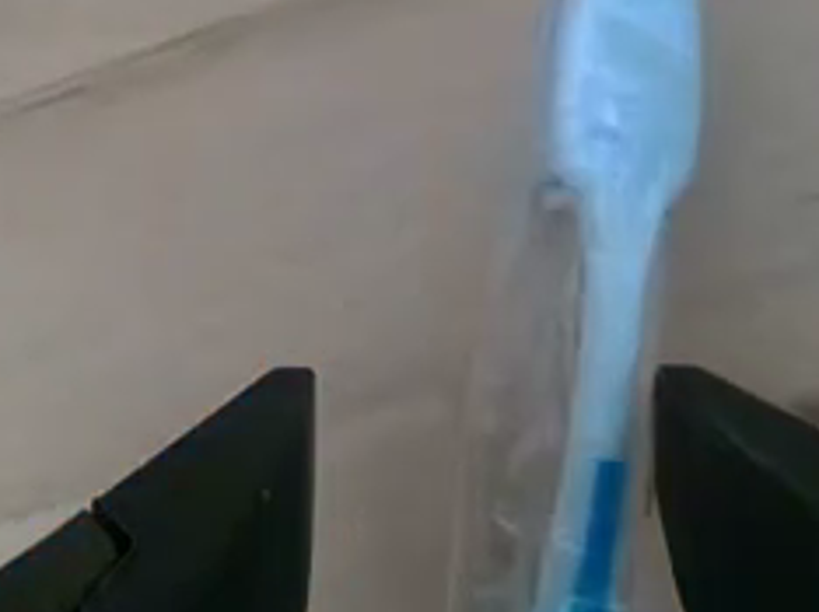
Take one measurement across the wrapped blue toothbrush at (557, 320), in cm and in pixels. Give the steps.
Real span ~ 1.7 cm
Endpoints: (490, 313), (653, 331)
Apparent span = sqrt((653 - 490)**2 + (331 - 313)**2) = 164 px
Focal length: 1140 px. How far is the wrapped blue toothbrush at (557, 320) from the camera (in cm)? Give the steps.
Distance from the camera = focal length * real span / apparent span = 1140 * 1.7 / 164 = 11.8 cm
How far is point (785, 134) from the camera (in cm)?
11.7
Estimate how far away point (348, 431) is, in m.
0.12
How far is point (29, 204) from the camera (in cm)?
12.8
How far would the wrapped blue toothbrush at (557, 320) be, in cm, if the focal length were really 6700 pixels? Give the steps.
Distance from the camera = focal length * real span / apparent span = 6700 * 1.7 / 164 = 69.5 cm
